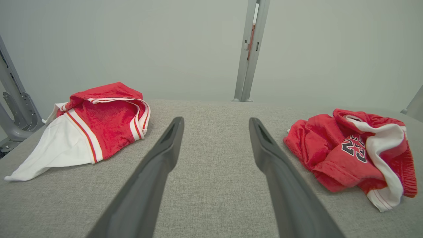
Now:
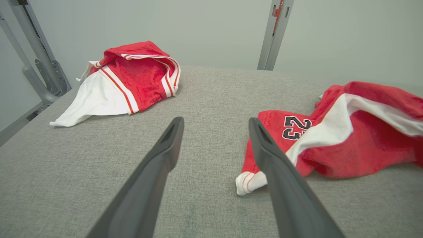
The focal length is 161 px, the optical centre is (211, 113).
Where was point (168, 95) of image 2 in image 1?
[136, 138]
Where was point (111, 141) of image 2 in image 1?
[70, 197]
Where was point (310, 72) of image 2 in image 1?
[282, 98]
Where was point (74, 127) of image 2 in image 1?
[32, 181]
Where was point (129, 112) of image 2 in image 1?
[92, 161]
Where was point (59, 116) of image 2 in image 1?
[17, 167]
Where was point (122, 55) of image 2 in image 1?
[89, 99]
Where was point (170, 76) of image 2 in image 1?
[139, 118]
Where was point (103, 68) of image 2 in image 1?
[69, 112]
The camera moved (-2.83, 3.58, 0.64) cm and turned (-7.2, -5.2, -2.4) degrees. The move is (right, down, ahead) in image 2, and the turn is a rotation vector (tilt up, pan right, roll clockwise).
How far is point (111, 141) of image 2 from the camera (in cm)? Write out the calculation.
Match in image 1: (70, 197)
Lens distortion: too large to triangulate
Depth by eye: about 21.5 cm
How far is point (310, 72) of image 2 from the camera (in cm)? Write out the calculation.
Match in image 1: (282, 98)
Lens distortion: small
Corrected for the turn = (282, 98) rotated by (7.2, 5.2, 2.4) degrees = (303, 80)
Parallax in y = 80 - 72 = 8 px, too small to triangulate
Depth by eye: about 73.9 cm
